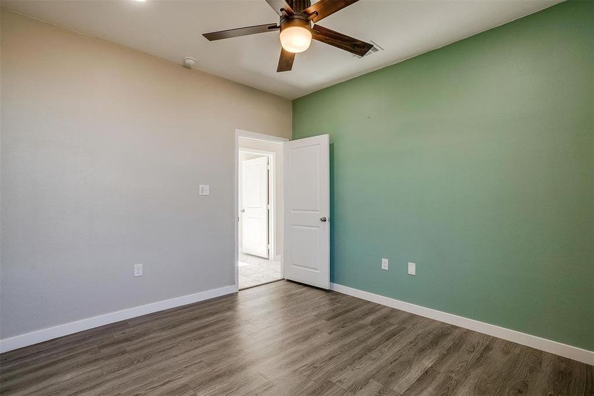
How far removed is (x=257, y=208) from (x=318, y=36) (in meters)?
4.27

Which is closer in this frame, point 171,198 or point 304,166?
point 171,198

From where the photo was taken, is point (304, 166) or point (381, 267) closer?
point (381, 267)

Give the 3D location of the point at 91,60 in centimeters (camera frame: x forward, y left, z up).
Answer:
(266, 194, 130)

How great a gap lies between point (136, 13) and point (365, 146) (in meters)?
2.63

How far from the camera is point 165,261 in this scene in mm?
3107

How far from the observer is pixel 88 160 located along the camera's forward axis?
2645 millimetres

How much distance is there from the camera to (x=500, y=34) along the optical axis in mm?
2477

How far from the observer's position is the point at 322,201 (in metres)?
3.77

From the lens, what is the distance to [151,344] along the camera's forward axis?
2350 millimetres

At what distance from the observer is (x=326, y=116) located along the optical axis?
155 inches

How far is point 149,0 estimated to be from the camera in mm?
2170

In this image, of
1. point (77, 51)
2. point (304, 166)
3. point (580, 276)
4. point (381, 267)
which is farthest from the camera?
point (304, 166)

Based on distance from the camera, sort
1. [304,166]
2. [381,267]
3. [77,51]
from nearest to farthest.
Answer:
[77,51], [381,267], [304,166]

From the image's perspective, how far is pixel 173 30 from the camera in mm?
2562

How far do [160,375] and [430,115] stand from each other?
328 centimetres

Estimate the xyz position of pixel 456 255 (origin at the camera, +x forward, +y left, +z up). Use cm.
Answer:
(273, -155, -55)

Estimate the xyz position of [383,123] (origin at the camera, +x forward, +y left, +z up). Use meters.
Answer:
(3.32, -1.02, 0.88)

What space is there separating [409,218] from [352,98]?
168 cm

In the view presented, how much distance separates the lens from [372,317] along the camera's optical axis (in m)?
2.89

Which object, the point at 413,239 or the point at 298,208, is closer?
the point at 413,239

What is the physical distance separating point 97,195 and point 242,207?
3743 mm

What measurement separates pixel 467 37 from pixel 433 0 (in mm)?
761
